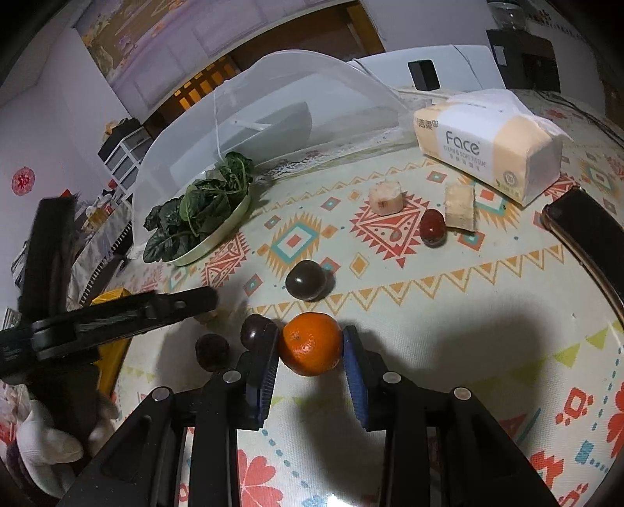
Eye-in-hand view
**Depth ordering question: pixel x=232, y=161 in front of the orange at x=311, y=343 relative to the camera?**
No.

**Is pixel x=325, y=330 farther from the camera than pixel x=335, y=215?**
No.

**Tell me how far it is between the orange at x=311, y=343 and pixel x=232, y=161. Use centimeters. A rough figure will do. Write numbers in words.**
Twenty-eight centimetres.

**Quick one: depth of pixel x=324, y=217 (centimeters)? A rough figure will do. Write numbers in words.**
Twenty-three centimetres.

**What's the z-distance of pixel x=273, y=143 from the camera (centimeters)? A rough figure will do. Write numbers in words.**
Thirty-one centimetres.

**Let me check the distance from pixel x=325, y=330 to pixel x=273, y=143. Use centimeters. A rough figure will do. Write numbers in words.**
Twenty-nine centimetres.

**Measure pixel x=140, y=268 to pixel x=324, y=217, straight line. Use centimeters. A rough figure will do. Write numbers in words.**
Forty-two centimetres.

